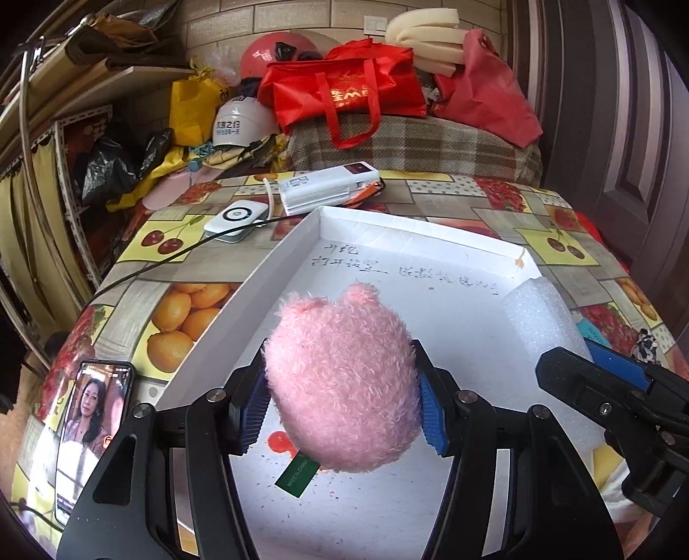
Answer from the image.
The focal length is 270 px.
Prompt: In three-dimensional space, how far apart are the surface at (x=296, y=279) and the surface at (x=286, y=350)? (Unit: m)
Response: 0.169 metres.

Prompt: How distant is the surface at (x=190, y=475) from the surface at (x=492, y=319)? (Unit: m)
Response: 0.253 metres.

Prompt: Under 0.43 metres from the camera, the surface at (x=164, y=145)?
Response: No.

Prompt: Is the surface at (x=296, y=279) at less than 0.53 metres from the camera?
Response: Yes.

Prompt: Estimate the distance that separates the surface at (x=164, y=145) and the surface at (x=294, y=399). (Unit: m)
Response: 0.875 metres.

